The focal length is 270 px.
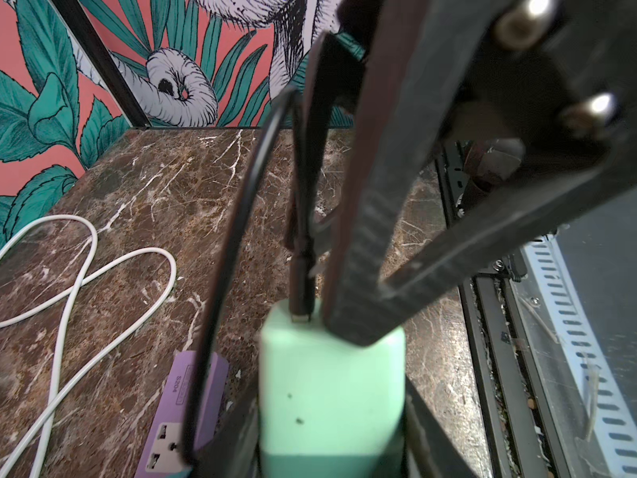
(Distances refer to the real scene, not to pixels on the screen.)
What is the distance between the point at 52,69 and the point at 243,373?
26.85 inches

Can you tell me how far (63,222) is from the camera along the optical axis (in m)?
0.49

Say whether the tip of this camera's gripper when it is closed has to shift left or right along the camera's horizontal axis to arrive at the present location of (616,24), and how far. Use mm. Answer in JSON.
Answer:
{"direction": "right", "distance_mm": 40}

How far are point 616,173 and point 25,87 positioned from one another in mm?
796

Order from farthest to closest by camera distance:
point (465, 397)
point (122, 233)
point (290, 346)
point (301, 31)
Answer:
point (301, 31) > point (122, 233) > point (465, 397) > point (290, 346)

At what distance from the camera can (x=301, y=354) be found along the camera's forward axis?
6.9 cm

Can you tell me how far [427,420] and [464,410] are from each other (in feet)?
0.82

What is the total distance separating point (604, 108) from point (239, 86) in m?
0.70

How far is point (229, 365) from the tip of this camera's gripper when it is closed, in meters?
0.26

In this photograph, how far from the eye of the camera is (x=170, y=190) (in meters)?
0.52

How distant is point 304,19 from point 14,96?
0.54 metres

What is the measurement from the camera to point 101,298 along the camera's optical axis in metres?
0.39

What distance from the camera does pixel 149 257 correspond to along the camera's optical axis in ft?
1.39

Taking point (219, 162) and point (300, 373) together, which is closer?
point (300, 373)

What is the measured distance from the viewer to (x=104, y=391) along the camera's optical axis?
1.039 feet

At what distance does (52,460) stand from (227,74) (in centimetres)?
65.0

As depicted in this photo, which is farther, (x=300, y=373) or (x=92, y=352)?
(x=92, y=352)

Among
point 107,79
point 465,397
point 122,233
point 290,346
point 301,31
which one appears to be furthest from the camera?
point 107,79

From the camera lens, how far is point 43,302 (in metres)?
0.40

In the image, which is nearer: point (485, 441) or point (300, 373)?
point (300, 373)

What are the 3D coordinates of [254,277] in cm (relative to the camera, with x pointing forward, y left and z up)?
(38.2, 8.9, -5.0)

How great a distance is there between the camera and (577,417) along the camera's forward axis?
0.811ft

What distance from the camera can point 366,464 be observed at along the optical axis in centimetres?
7.4

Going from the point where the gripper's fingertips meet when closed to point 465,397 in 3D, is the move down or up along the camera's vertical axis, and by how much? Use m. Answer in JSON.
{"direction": "down", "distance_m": 0.101}

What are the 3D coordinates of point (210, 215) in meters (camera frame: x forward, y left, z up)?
(0.465, 0.182, 0.038)

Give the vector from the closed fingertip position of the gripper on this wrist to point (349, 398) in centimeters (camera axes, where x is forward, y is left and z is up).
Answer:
(-2.6, -0.4, 0.9)

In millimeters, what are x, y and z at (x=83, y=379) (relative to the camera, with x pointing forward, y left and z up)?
(328, 272, -153)
